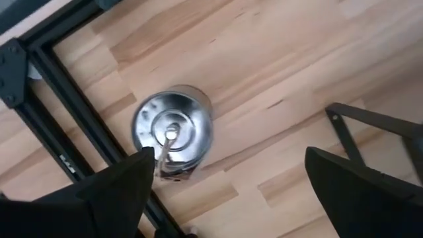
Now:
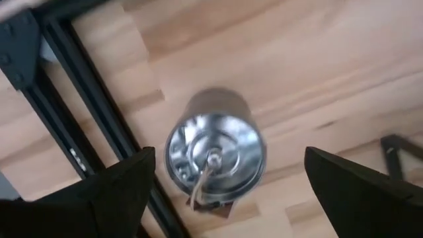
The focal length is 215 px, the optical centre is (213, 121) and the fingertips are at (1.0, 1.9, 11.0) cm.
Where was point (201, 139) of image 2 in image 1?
[160, 120]
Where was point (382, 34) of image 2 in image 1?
[304, 22]
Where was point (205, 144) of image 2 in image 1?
[163, 123]
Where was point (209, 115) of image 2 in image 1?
[162, 97]
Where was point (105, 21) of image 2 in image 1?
[79, 43]
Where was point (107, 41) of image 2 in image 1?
[83, 59]
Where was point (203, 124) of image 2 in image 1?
[159, 107]
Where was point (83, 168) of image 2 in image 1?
[72, 171]
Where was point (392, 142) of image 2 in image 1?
[335, 110]
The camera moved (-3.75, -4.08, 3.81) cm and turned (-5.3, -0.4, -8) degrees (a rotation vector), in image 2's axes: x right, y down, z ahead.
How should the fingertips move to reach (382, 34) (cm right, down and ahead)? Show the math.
In image 1: (304, 22)
Lens distortion: small
With the camera's turn undone = (304, 22) rotated by (5.3, 0.4, 8) degrees = (325, 11)
Parallax in x = 325 − 382 = -57 px
Pixels from centre = 325 − 213 = 112 px
Depth = (focal length × move right − pixels from centre × move ahead) / parallax = (215 × (-3.75) − 112 × 3.81) / (-57) = (-806.25 − 426.72) / (-57) = -1232.97 / (-57) = 21.6 cm
Right of the camera ≈ 17.3 cm
Down from the camera ≈ -8.9 cm
Offset = (right, down, depth) − fingertips = (17.3, -8.9, 21.6) − (1.0, 1.9, 11.0) = (16.3, -10.8, 10.6) cm
Between the fingers? no
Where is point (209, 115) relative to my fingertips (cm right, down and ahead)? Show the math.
In image 1: (162, 97)
Lens distortion: small
With the camera's turn undone = (162, 97) rotated by (5.3, 0.4, 8) degrees = (168, 70)
Parallax in y = 70 − 115 = -45 px
Pixels from centre = 70 − 121 = -51 px
Depth = (focal length × move down − pixels from centre × move ahead) / parallax = (215 × (-4.08) − (-51) × 3.81) / (-45) = (-877.2 − (-194.31)) / (-45) = -682.89 / (-45) = 15.2 cm
Right of the camera = (x − centre x) × depth / focal length = (209 − 213) × 15.2 / 215 = -0.3 cm
Down from the camera = (y − centre y) × depth / focal length = (115 − 121) × 15.2 / 215 = -0.4 cm
Offset = (right, down, depth) − fingertips = (-0.3, -0.4, 15.2) − (1.0, 1.9, 11.0) = (-1.3, -2.3, 4.2) cm
Between the fingers? no
